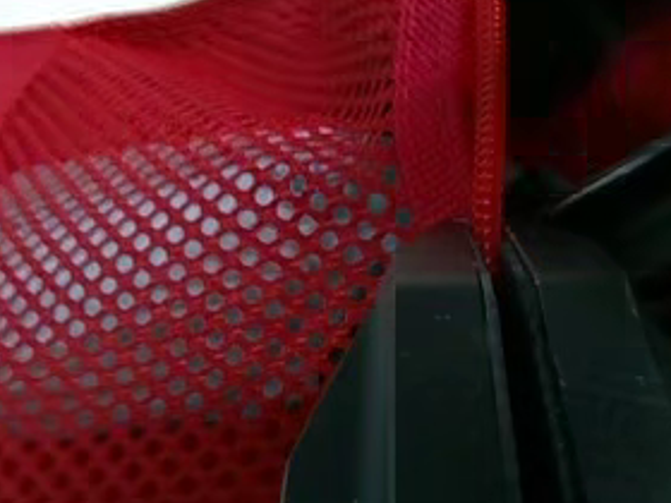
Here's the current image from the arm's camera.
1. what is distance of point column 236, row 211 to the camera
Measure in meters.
About 0.150 m.
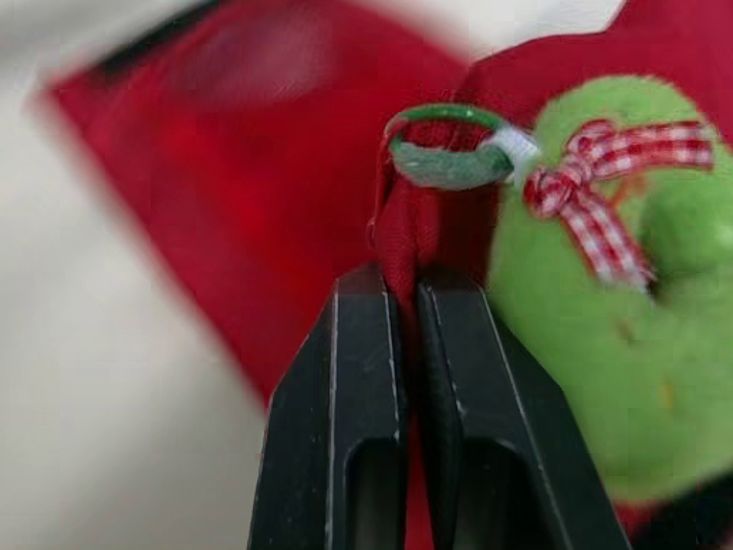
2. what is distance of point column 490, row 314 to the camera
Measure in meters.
About 0.076 m.
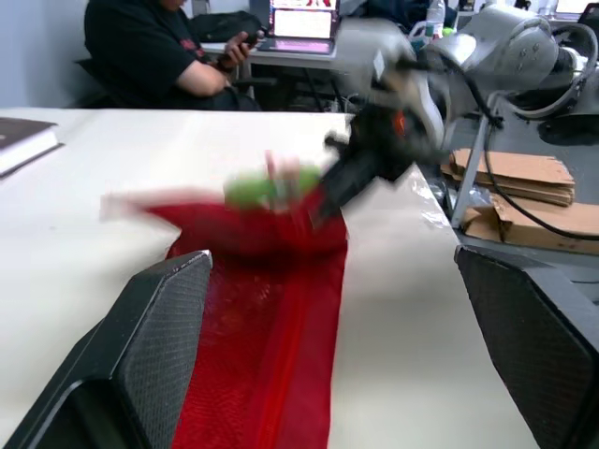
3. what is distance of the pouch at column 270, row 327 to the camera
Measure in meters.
About 0.287 m.
